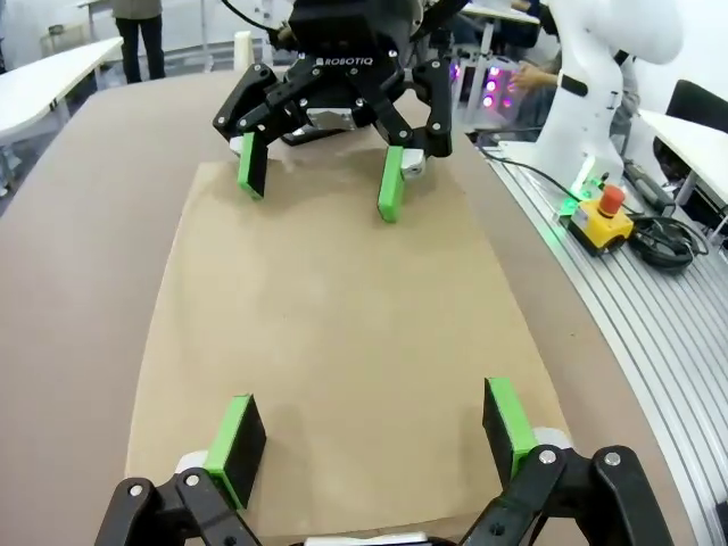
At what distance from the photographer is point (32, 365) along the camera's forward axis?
234 mm

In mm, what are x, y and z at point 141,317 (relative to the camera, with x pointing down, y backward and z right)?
(29, -278, -167)

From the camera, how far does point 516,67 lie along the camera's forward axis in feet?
6.939

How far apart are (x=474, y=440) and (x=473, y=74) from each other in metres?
2.441

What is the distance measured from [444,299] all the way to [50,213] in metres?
0.415

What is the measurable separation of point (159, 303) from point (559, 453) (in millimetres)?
177

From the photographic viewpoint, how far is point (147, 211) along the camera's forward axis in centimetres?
36.1

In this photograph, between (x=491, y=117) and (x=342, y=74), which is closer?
(x=342, y=74)

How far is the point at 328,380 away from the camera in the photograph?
0.159 metres

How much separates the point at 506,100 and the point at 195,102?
217.3cm

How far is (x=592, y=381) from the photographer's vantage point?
0.276m

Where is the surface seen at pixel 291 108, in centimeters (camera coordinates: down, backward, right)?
(-11.2, -25.1, -4.7)

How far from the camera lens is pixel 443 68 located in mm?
240

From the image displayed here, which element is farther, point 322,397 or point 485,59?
point 485,59

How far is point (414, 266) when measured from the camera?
0.202 metres

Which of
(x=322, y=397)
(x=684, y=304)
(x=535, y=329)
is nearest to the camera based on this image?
(x=322, y=397)

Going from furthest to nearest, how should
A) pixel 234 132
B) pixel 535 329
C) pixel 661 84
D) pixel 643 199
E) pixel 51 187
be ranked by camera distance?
pixel 661 84
pixel 643 199
pixel 51 187
pixel 535 329
pixel 234 132

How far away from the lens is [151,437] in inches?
5.35

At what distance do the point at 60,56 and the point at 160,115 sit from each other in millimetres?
733

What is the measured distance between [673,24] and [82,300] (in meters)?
0.765

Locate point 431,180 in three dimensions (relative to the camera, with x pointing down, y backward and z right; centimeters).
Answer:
(-6.5, -26.0, 4.4)

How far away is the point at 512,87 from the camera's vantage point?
6.969ft

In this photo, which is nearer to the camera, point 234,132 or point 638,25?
point 234,132
